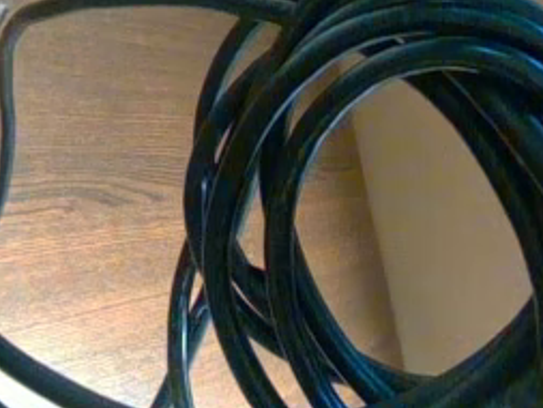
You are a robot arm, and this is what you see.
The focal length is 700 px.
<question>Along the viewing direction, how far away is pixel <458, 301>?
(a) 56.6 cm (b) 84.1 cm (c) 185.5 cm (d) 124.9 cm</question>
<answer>(b)</answer>
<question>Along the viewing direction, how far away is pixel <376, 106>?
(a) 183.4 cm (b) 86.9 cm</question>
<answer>(b)</answer>
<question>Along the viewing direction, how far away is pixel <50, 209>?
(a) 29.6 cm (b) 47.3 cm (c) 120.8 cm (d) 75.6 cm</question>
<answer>(b)</answer>
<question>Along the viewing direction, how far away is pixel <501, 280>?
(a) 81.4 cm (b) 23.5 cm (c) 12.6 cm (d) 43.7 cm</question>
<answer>(a)</answer>
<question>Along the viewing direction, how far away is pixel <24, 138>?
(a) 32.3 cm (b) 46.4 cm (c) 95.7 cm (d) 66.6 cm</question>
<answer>(b)</answer>
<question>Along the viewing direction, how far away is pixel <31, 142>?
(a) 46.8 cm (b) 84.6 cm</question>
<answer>(a)</answer>
